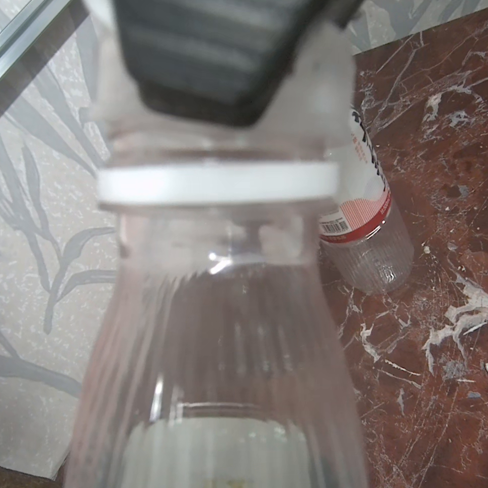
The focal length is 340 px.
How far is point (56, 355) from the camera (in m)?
0.562
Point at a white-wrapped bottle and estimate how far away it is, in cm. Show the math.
Position in the image: (367, 242)
Endpoints: (320, 220), (390, 192)
Size in the image = √((390 - 320)² + (220 - 192)²) = 75 px
True size ≈ 6.5 cm
Distance from the camera = focal length · true size / size in the image = 340 · 6.5 / 75 = 29.5 cm
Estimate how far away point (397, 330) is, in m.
0.335
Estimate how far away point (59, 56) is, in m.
0.504
